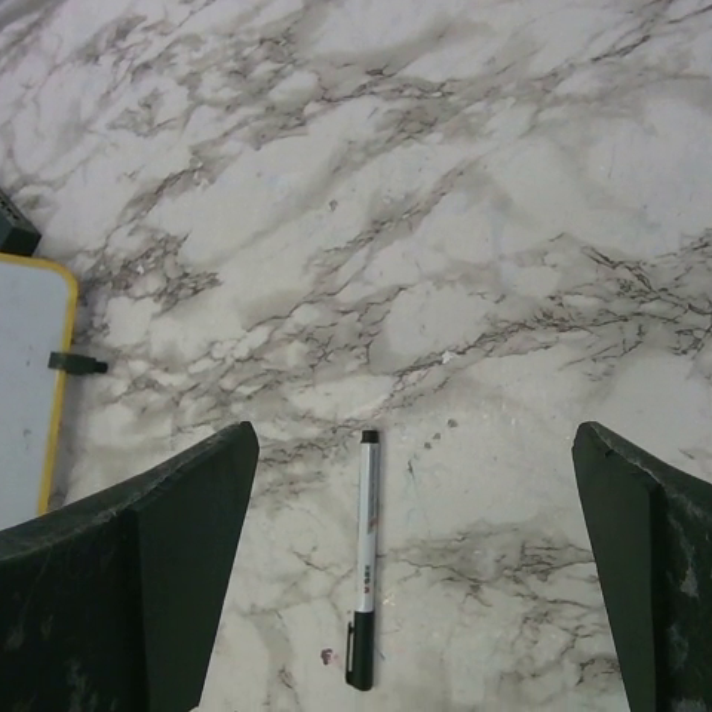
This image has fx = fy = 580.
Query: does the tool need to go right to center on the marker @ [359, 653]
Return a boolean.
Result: False
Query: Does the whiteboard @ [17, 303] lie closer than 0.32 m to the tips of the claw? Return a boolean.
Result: False
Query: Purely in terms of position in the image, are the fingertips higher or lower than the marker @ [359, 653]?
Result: Higher
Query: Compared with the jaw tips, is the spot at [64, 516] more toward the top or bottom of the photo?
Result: Bottom
